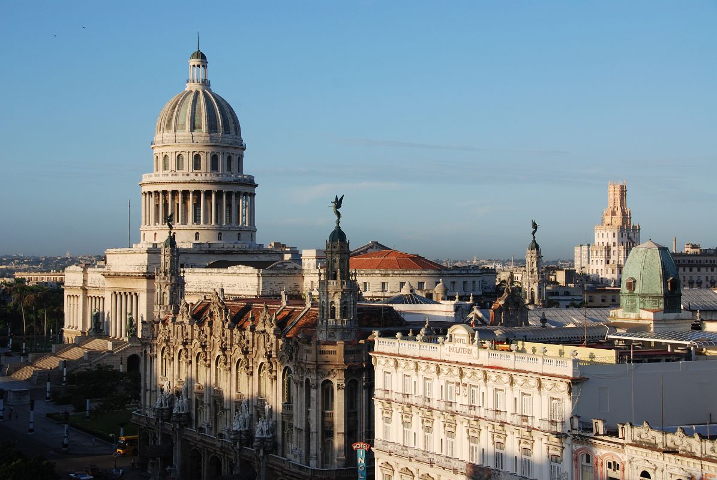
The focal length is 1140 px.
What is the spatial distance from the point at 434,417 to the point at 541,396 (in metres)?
12.0

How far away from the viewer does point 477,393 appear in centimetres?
7138

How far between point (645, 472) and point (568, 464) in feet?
20.0

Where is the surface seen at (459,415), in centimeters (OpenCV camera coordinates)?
(644, 1121, 7256)

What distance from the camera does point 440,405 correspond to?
75.0 metres

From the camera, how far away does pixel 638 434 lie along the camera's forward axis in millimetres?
58031

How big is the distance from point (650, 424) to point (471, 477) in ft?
39.3

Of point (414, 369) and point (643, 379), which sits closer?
point (643, 379)

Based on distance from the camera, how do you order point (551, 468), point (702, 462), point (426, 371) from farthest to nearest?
1. point (426, 371)
2. point (551, 468)
3. point (702, 462)

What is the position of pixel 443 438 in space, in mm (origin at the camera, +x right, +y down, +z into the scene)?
(5595, 13062, 74625)

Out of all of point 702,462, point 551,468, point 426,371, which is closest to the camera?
point 702,462

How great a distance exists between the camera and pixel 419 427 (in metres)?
77.4

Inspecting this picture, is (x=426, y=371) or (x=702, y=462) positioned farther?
(x=426, y=371)

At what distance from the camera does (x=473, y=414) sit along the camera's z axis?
7125 cm

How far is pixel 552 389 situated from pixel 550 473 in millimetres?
4760

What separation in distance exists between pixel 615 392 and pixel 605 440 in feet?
17.8

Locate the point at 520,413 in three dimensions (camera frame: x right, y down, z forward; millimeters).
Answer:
(9588, 10245, 67250)

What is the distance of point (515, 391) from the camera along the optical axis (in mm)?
67750

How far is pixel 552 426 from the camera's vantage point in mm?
63906

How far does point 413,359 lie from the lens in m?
78.3

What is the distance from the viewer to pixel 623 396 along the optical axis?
65125 mm

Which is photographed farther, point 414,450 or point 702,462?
point 414,450

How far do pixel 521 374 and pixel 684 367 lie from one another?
9.67 m
